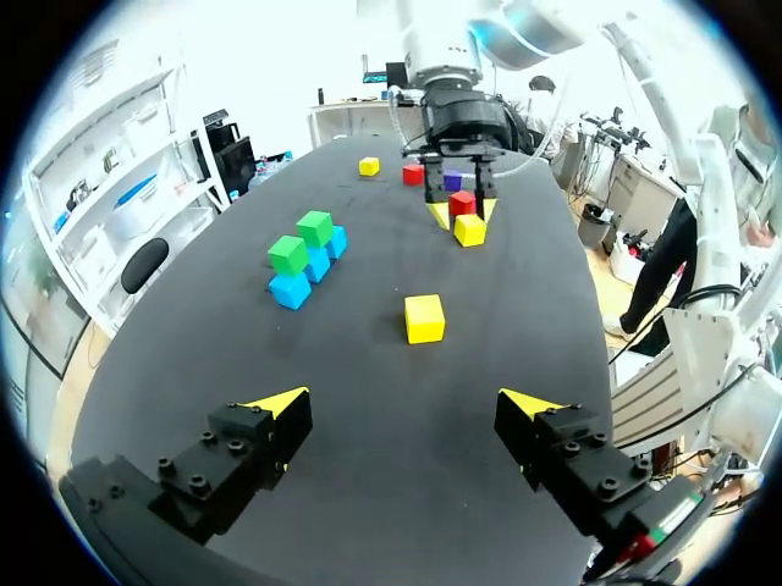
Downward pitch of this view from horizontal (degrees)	48°
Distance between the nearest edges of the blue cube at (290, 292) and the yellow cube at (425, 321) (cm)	10.5 cm
